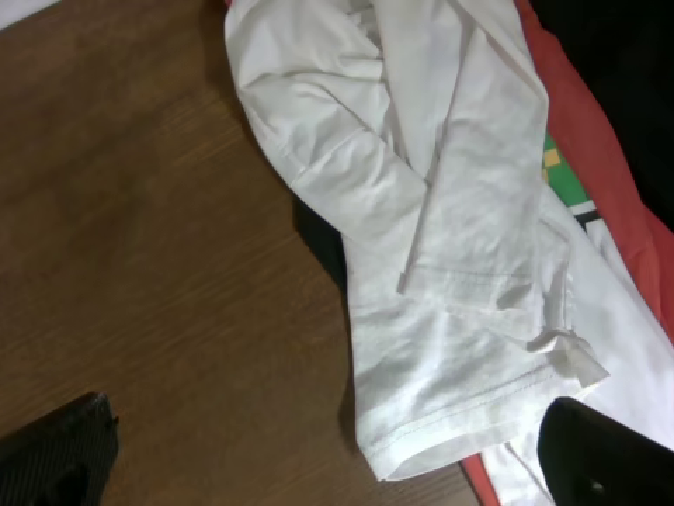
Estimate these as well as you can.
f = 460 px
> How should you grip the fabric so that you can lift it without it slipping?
Pinch a raised fold firmly.
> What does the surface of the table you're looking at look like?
It's dark brown with a streaky wood grain.
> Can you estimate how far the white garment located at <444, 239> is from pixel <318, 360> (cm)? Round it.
11
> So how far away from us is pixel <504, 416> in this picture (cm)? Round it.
26
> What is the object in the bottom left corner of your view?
It looks like one of your own gripper's black fingers.
